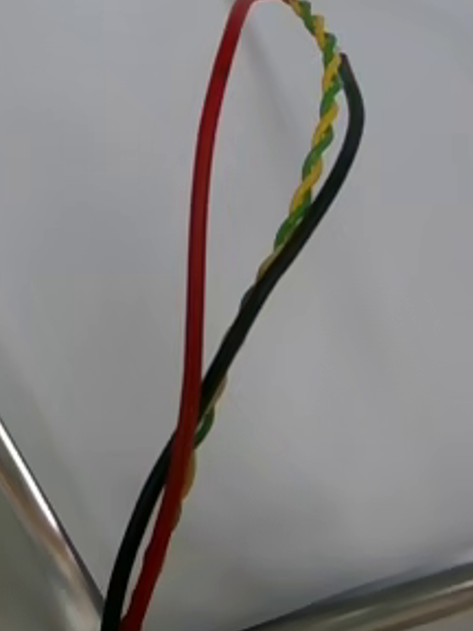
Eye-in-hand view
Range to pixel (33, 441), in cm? 17.8 cm.
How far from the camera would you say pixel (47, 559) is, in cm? 18.5 cm.
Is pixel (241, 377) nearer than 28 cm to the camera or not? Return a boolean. True
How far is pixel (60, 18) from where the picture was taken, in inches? 5.6 in.
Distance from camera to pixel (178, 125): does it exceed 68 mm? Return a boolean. True
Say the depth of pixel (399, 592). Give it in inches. 7.8 in.
